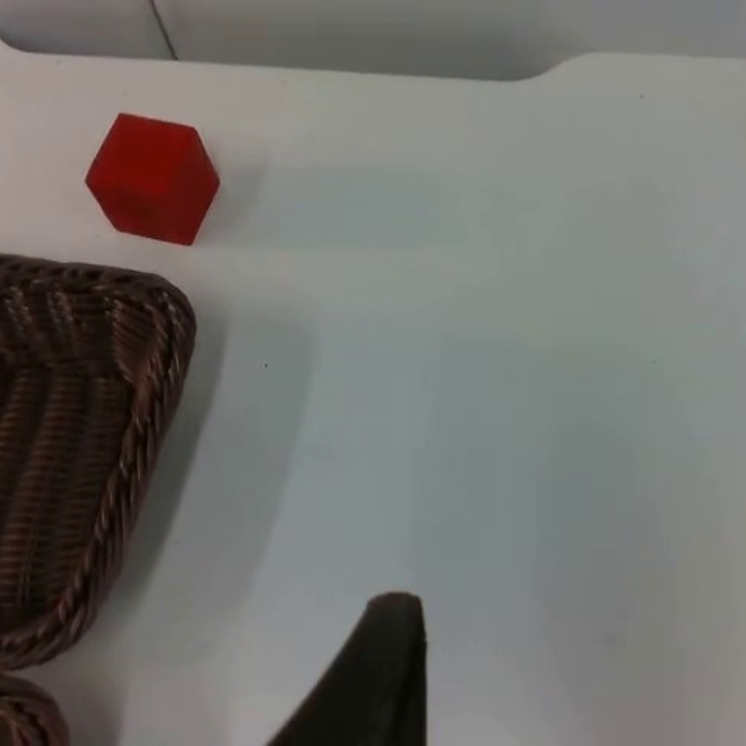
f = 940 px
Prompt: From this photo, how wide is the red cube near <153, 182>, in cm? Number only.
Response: 6.9

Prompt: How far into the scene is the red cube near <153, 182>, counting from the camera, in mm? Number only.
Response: 522

